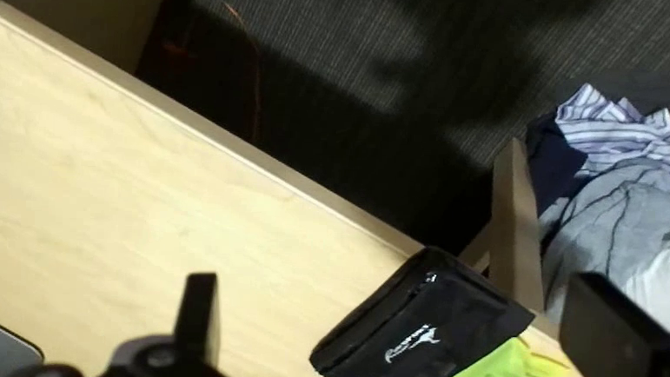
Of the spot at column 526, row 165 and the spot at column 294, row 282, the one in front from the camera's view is the spot at column 294, row 282.
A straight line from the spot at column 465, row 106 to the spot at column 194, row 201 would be 81.9 cm long.
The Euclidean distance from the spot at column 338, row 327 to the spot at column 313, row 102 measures 80.8 cm.
